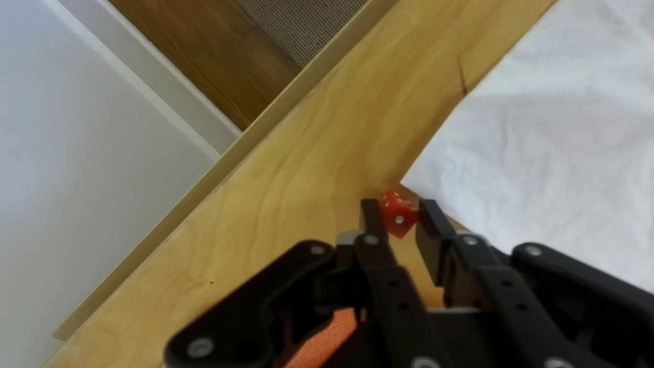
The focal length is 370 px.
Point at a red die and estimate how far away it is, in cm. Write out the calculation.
Location: (398, 210)
Opposite edges: (379, 201), (411, 227)
Size in the image = √((411 - 379)² + (227 - 201)²) = 41 px
Physical size ≈ 1.8 cm
Depth = focal length · physical size / size in the image = 370 · 1.8 / 41 = 16.2 cm
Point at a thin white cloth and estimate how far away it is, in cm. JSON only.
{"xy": [532, 166], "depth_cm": 17.4}
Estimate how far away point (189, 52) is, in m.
0.917
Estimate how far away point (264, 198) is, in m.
0.190
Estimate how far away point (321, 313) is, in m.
0.121
